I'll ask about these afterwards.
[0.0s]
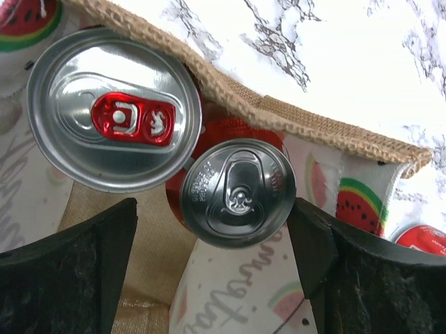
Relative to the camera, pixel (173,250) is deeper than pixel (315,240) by 14.1 centimeters.
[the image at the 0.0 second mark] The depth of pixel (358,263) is 7.4 centimeters.
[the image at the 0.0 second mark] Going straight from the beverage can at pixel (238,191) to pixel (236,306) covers 9.1 centimeters.
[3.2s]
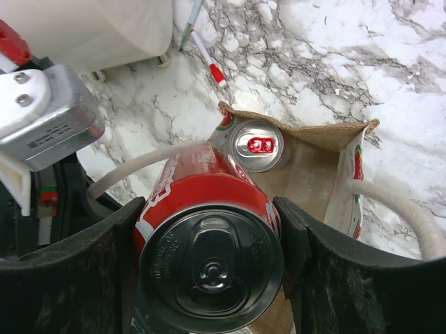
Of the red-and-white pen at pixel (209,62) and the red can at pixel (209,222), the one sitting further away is the red-and-white pen.
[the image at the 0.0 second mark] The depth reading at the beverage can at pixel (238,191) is 12.0 centimeters.
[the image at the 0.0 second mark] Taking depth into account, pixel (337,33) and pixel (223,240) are 20.0 centimeters apart.
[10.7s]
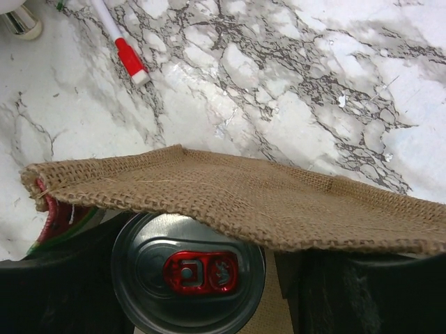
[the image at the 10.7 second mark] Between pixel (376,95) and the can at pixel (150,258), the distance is 20.0 centimeters.
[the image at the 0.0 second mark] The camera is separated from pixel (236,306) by 17.0 centimeters.
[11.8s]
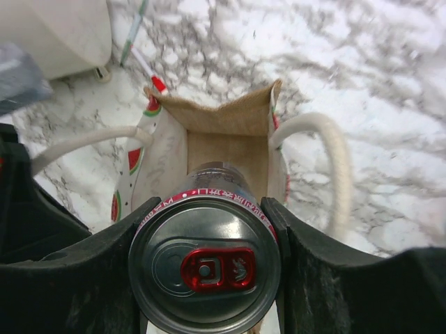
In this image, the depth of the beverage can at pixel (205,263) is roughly 9.2 centimeters.
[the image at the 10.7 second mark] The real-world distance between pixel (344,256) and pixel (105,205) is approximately 6.7 centimeters.
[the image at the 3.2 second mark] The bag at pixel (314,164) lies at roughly 36.2 centimeters from the camera.
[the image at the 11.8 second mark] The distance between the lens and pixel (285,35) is 41.6 centimeters.
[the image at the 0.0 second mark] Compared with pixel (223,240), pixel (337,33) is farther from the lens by 9.8 centimeters.
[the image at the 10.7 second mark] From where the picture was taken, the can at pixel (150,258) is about 9.7 centimeters away.
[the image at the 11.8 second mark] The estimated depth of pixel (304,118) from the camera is 16.5 centimeters.
